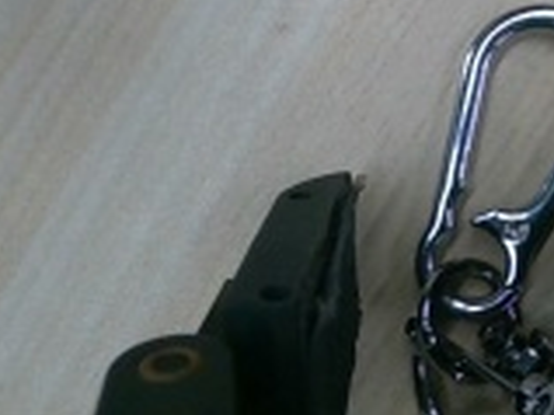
depth from camera for the surface at x=496, y=183
[cm] -> 10.8 centimetres
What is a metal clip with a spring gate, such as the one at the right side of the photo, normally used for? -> Fastening or hanging items
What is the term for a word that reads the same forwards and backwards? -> A palindrome
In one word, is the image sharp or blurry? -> Blurry
From the camera, how far is the surface at x=489, y=19, in cm? -> 10.7 centimetres
Which lies at the greater depth: the silver carabiner keychain @ x=531, y=134 or the surface at x=5, y=169? -> The surface at x=5, y=169
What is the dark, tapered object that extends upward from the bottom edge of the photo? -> It appears to be a finger or jaw of the gripper.
